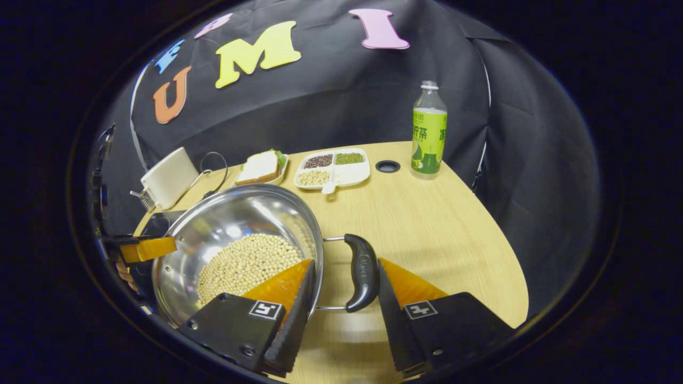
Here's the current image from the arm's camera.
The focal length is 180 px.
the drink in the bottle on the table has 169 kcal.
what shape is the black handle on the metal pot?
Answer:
it's a curved, c-like loop shape.
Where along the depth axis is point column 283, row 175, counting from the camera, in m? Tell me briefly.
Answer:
0.39 metres, roughly.
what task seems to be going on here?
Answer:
handling a pot of beans
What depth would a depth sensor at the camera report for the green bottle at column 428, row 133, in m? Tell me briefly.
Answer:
0.24 metres or so.
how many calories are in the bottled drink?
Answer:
169 kcal
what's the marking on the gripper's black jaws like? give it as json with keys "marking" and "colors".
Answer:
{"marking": "square, blocky tag pattern", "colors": ["black", "white"]}
